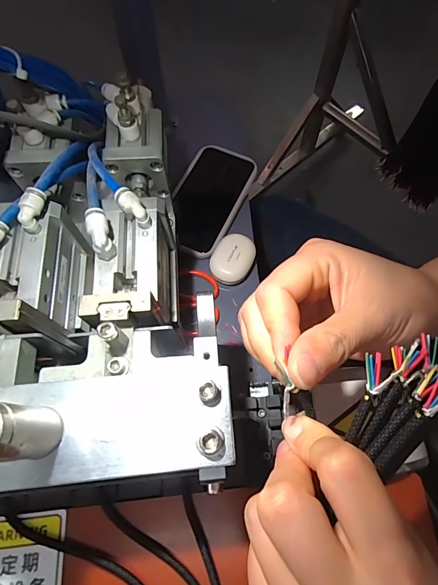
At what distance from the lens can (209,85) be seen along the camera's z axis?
1550 millimetres

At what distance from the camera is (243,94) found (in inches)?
65.97

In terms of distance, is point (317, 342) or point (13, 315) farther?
point (13, 315)

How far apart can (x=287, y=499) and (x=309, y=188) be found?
1.288 metres

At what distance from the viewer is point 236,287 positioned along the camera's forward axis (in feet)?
1.323

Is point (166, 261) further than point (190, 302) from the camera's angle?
No

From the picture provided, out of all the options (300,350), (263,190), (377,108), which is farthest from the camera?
(263,190)

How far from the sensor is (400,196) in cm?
130.1

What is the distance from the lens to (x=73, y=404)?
157 mm

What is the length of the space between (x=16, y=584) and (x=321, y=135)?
1.324 meters

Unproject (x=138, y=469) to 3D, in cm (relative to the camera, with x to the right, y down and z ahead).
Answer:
(-3.2, 7.0, 14.7)

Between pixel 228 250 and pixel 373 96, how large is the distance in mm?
816

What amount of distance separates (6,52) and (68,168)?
3.25 inches

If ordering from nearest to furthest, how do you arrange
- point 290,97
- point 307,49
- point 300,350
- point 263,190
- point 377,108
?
point 300,350, point 377,108, point 263,190, point 307,49, point 290,97

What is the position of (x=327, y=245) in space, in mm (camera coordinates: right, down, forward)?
(56, -24, 179)

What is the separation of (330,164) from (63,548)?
4.386ft

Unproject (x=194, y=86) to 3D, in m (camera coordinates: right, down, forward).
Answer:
(-0.103, -0.900, 1.546)

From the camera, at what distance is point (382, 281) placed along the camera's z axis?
168mm

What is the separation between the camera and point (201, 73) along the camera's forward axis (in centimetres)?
152.0

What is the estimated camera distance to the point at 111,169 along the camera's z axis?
284 mm

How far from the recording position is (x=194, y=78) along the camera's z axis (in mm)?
1520

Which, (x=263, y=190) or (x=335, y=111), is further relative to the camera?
(x=263, y=190)

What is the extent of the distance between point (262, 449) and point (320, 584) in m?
0.108
